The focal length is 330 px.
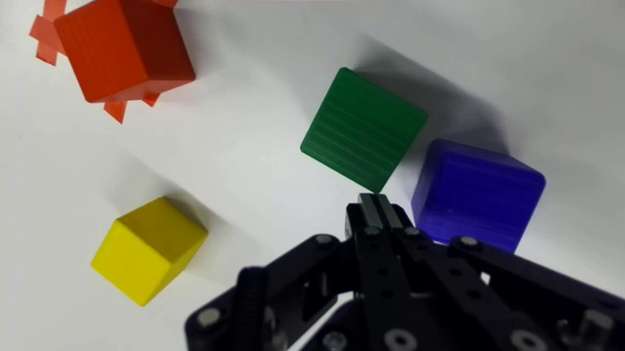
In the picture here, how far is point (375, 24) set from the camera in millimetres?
202

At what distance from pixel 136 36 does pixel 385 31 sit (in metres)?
0.144

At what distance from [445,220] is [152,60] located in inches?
7.39

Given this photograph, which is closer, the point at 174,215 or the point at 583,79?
the point at 583,79

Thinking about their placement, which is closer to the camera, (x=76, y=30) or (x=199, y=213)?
(x=76, y=30)

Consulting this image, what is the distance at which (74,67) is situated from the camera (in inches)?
7.83

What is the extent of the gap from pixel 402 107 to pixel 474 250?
77 mm

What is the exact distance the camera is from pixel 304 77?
21.9 cm

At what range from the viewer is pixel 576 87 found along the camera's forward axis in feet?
0.614

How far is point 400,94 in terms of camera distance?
20.9 cm

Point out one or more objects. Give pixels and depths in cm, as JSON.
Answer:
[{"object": "red block", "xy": [113, 51], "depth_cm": 19.0}, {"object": "green block", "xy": [363, 129], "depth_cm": 17.0}, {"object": "yellow block", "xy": [147, 250], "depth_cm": 22.2}, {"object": "blue block", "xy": [480, 195], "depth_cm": 16.5}]

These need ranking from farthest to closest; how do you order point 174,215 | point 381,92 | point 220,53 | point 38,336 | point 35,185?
point 38,336 > point 35,185 > point 174,215 > point 220,53 > point 381,92

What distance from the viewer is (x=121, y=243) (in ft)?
0.741

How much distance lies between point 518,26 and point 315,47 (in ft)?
0.378

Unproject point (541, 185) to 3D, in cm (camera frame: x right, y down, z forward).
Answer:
(11.1, 0.5, 15.9)

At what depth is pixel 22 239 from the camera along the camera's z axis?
31.9cm

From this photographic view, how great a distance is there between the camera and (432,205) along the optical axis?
17.2cm

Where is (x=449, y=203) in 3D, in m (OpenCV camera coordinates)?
(0.072, 0.015, 0.170)
